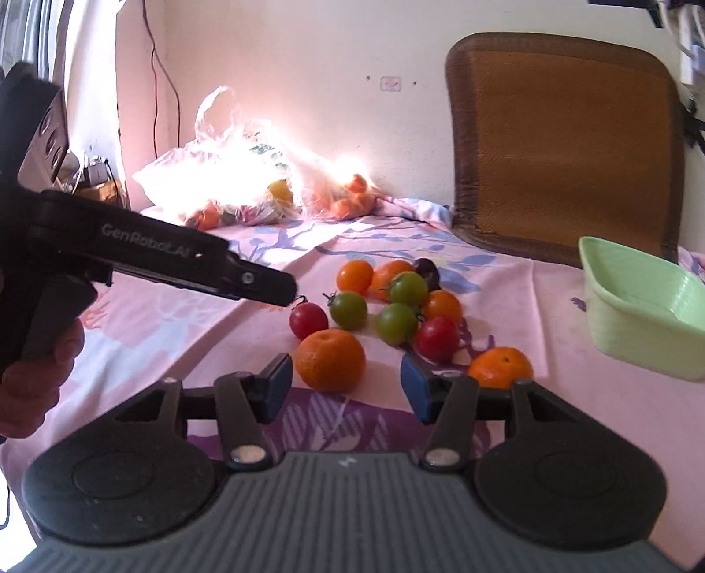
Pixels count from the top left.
- range to the red tomato located at x=309, y=319: 22 centimetres
- the surface at x=315, y=24 depth from viewpoint: 44 centimetres
- the surface at x=563, y=258 z distance from camera: 35 centimetres
- the red tomato located at x=309, y=319 → the surface at x=313, y=128 length: 43 centimetres
